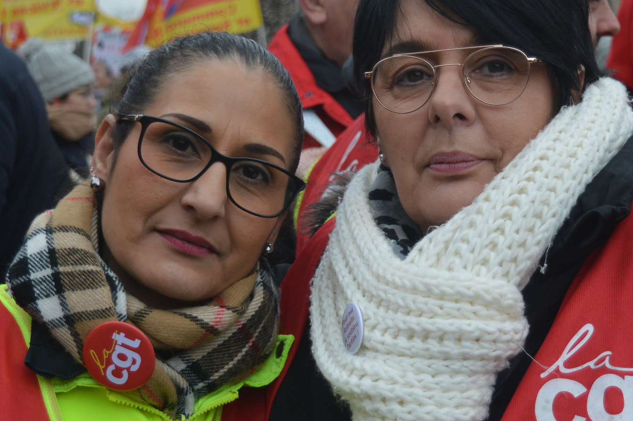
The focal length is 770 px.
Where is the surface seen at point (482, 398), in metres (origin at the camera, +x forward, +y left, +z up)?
(1.42, -0.31, -0.35)

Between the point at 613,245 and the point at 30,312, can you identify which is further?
the point at 30,312

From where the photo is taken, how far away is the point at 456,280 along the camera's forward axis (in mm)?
1459

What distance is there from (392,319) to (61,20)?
374 inches

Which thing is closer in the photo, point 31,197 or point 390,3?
point 390,3

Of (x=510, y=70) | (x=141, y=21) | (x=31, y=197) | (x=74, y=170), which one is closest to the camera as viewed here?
(x=510, y=70)

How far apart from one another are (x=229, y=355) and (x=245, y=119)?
574 millimetres

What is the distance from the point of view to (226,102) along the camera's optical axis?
1905 mm

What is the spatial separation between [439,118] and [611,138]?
0.38 metres

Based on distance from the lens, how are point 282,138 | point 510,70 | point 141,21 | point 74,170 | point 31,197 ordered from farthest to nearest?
1. point 141,21
2. point 31,197
3. point 74,170
4. point 282,138
5. point 510,70

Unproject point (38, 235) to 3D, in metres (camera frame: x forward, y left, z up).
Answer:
(1.80, 0.63, -0.06)

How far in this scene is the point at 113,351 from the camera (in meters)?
1.68

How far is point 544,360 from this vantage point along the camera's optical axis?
140 cm

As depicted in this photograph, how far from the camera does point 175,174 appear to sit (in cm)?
188

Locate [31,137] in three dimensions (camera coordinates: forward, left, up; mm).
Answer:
(3206, 1147, 296)

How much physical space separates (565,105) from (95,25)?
1863cm

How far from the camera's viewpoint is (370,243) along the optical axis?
1698mm

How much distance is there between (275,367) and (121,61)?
20.9ft

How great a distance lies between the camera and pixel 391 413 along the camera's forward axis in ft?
4.74

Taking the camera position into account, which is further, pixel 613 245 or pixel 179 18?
pixel 179 18

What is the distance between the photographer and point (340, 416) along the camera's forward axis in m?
1.74

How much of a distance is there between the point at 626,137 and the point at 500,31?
353mm

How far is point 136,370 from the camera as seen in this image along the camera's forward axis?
1.69 metres
